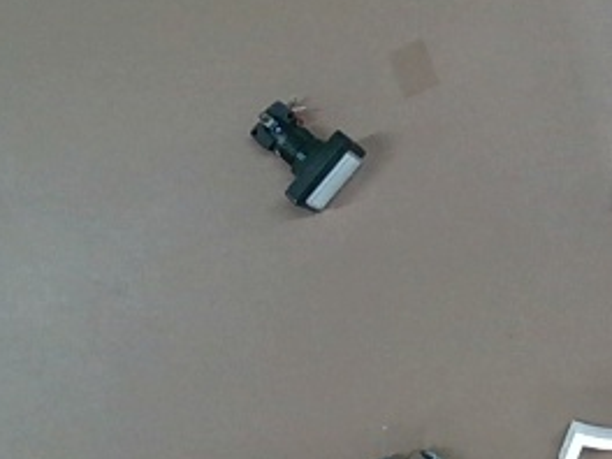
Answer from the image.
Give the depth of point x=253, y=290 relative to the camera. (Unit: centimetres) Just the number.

58.5

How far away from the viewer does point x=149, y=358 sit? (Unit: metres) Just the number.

0.600

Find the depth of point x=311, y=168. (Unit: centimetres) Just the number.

55.0

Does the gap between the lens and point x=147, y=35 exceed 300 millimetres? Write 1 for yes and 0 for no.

1

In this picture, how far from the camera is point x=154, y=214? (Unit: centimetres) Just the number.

60.1

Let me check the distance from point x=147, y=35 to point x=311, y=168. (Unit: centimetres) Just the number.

13.8

